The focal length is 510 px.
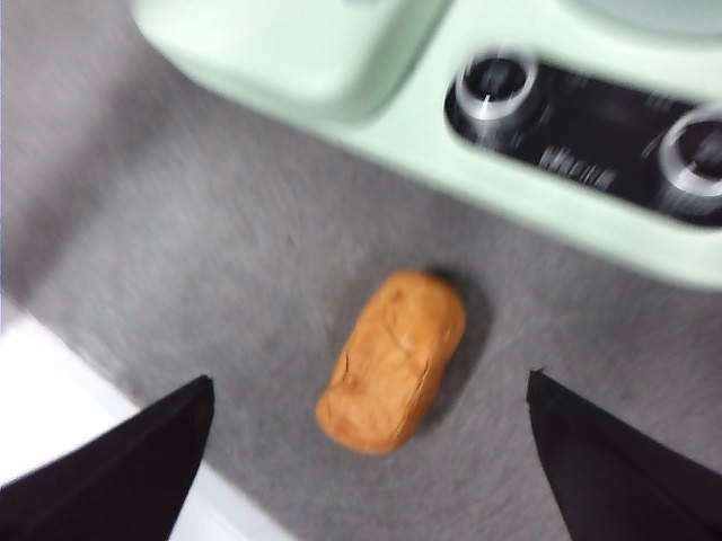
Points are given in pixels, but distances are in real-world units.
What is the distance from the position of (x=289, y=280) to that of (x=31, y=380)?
0.720 ft

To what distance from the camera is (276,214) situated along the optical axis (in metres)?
0.325

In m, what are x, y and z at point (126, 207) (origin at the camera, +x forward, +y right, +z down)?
(0.372, -0.177, -0.044)

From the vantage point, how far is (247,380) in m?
0.308

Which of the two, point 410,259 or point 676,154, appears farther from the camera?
point 410,259

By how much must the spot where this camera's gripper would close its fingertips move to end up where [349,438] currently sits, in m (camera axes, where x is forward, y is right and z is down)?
(0.109, -0.011, 0.048)

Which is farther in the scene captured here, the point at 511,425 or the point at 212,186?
the point at 212,186

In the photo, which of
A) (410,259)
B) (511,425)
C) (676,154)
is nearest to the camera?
(676,154)

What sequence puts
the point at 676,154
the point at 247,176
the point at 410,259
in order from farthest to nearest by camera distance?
the point at 247,176 > the point at 410,259 > the point at 676,154

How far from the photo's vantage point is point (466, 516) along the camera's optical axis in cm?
25.0

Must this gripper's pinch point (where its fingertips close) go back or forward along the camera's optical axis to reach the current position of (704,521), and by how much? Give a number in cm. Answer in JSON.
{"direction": "back", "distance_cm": 5.7}

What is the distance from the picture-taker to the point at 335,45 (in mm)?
230

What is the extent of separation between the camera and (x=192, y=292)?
1.103 feet

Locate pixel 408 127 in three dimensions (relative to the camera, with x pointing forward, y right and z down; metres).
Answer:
(0.242, 0.019, -0.067)

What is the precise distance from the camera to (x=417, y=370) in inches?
8.90

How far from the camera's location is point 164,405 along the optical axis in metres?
0.104

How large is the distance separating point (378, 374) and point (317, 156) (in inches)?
6.19

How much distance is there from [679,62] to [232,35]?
0.201 meters

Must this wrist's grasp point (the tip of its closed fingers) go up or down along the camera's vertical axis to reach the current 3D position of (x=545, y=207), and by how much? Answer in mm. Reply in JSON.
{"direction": "up", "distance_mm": 55}

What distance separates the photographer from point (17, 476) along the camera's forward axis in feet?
1.178

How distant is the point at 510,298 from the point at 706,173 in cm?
10.8

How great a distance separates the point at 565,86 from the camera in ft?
0.719

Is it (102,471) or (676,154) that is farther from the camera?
(676,154)

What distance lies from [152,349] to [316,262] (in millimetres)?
129

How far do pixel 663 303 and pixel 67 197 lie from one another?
1.346 feet

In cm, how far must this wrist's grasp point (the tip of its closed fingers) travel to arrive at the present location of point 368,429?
11.3

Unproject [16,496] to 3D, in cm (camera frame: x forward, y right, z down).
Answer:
(7.3, -5.1, 3.3)
